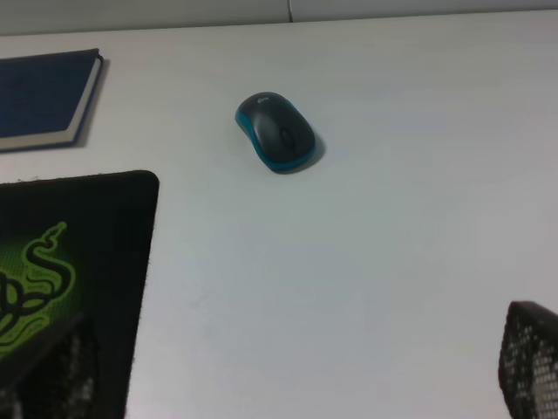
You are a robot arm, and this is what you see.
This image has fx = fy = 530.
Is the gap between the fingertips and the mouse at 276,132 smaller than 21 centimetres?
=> nope
